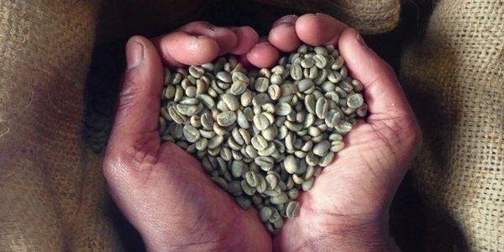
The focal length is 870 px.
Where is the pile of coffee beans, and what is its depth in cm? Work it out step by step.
Position in the image: (263, 123)
Edge pixels: (160, 132), (365, 113)
Apparent span = sqrt((365 - 160)**2 + (132 - 113)**2) = 206 px
Physical span ~ 10.3 cm
Distance from the camera = focal length * physical span / apparent span = 870 * 10.3 / 206 = 43.5 cm
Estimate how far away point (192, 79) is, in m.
0.433
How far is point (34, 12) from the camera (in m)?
0.412
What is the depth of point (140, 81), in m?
0.422
